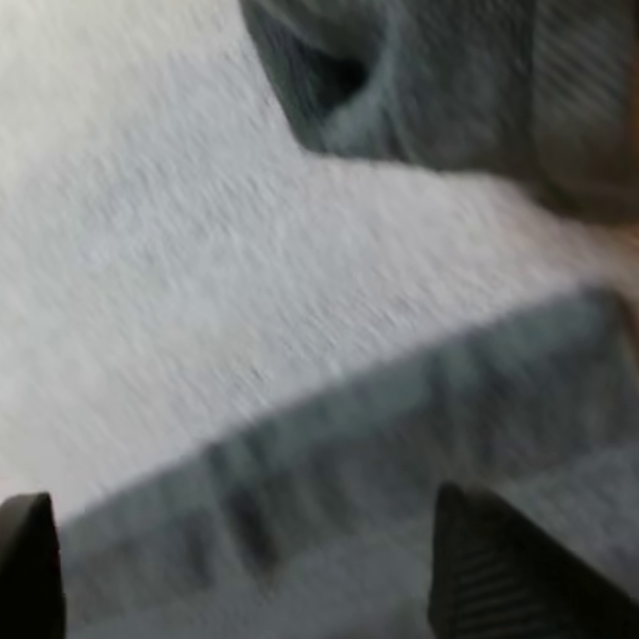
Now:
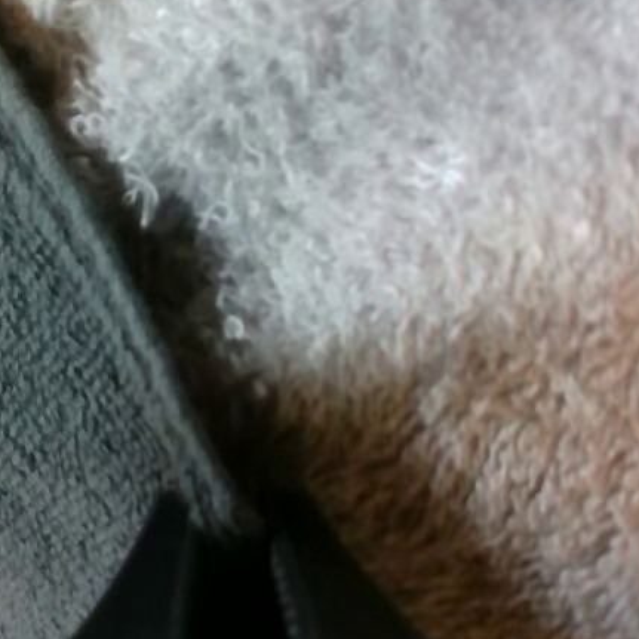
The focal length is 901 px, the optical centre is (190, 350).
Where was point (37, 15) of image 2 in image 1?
out of view
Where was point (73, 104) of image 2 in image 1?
out of view
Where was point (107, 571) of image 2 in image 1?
out of view
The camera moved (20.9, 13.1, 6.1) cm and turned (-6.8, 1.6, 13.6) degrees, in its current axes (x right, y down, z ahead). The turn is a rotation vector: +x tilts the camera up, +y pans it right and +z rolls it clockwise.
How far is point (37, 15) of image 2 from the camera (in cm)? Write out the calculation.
Match in image 1: out of view, so can't triangulate
Depth by eye: about 11.2 cm
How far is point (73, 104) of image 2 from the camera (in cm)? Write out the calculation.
Match in image 1: out of view, so can't triangulate
Depth by eye: about 11.2 cm
